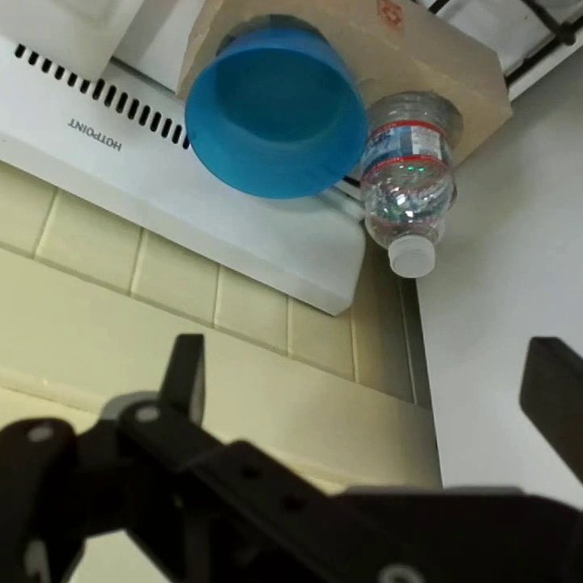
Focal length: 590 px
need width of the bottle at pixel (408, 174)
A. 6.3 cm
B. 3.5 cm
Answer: A
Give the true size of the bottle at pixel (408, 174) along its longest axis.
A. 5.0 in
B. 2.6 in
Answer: A
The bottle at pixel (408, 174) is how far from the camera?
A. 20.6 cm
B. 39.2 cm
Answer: B
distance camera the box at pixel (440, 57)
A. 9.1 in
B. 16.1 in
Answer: B
